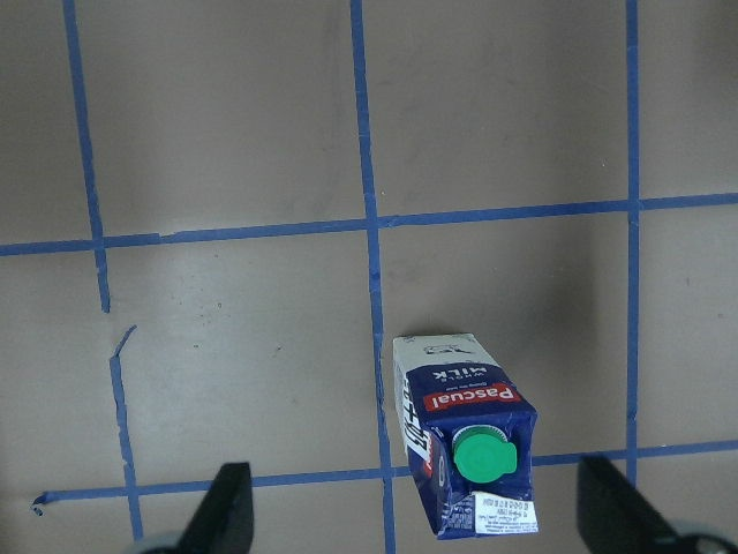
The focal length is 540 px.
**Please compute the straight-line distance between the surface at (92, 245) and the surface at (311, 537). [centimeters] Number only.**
34.4

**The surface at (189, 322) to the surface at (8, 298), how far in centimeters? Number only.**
16.4

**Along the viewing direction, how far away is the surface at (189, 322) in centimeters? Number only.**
49.1

